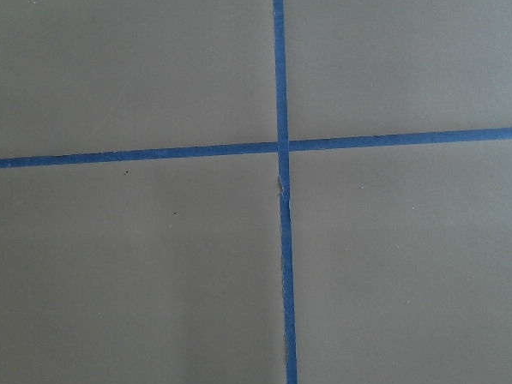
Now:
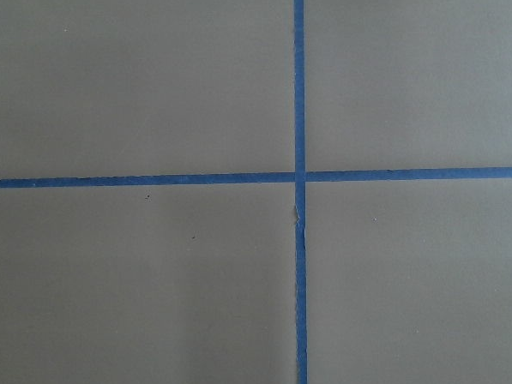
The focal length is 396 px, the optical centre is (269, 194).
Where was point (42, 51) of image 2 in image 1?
[12, 26]
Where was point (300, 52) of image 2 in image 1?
[279, 15]
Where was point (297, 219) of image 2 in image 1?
[281, 191]
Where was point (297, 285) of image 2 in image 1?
[283, 259]
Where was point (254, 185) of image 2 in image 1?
[235, 157]
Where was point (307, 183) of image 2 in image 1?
[290, 153]
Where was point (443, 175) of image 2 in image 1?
[432, 139]
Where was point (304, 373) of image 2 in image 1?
[293, 348]
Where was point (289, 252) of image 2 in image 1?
[274, 225]
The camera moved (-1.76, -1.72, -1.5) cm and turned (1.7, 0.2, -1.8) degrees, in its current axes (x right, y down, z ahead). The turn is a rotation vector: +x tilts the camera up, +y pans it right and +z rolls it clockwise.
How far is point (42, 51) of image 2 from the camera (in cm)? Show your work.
In image 1: (12, 26)
Lens distortion: small
Without the rotation = (12, 26) rotated by (-1.7, -0.2, 1.8) degrees = (18, 31)
Shift in x = 18 - 42 = -24 px
Pixels from centre = 18 - 269 = -251 px
Depth = (focal length × move right - pixels from centre × move ahead) / shift = (396 × (-1.76) - (-251) × (-1.5)) / (-24) = (-696.96 - 376.5) / (-24) = -1073.46 / (-24) = 44.7 cm
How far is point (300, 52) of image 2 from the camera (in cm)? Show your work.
In image 1: (279, 15)
Lens distortion: small
Without the rotation = (279, 15) rotated by (-1.7, -0.2, 1.8) degrees = (283, 29)
Shift in y = 29 - 52 = -23 px
Pixels from centre = 29 - 194 = -165 px
Depth = (focal length × move down - pixels from centre × move ahead) / shift = (396 × (-1.72) - (-165) × (-1.5)) / (-23) = (-681.12 - 247.5) / (-23) = -928.62 / (-23) = 40.4 cm
